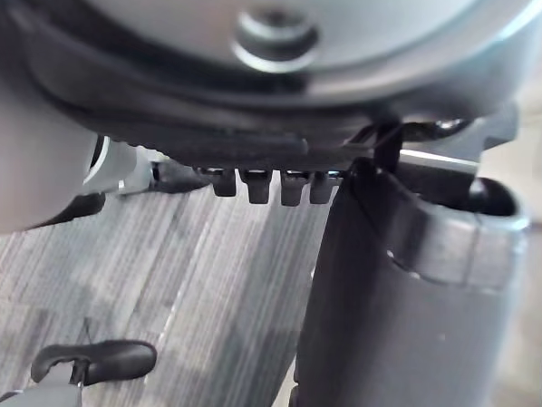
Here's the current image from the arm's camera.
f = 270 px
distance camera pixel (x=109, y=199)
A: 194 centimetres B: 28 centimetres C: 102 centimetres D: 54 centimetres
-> D
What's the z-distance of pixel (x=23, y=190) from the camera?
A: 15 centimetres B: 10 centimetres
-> B
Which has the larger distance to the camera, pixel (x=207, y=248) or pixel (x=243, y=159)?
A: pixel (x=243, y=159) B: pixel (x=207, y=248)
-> B
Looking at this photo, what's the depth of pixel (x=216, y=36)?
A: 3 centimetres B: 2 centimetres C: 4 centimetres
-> C
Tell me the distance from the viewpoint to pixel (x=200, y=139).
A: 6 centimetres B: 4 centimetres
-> A
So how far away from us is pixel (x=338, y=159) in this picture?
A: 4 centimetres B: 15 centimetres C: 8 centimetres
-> C
